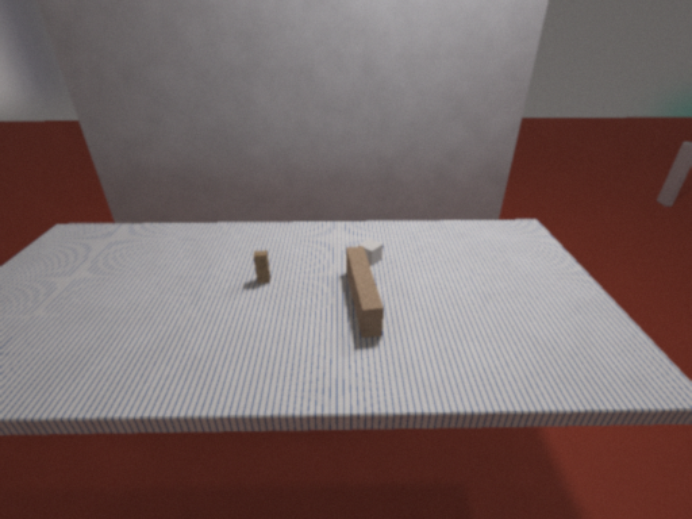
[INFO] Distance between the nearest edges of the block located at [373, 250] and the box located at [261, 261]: 168mm
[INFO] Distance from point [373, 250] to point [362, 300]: 179mm
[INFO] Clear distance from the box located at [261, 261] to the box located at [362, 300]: 135mm
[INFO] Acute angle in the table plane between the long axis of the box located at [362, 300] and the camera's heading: 7 degrees
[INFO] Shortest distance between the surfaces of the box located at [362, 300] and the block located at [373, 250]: 23mm
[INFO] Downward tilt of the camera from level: 32 degrees
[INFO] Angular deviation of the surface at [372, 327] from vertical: 0 degrees
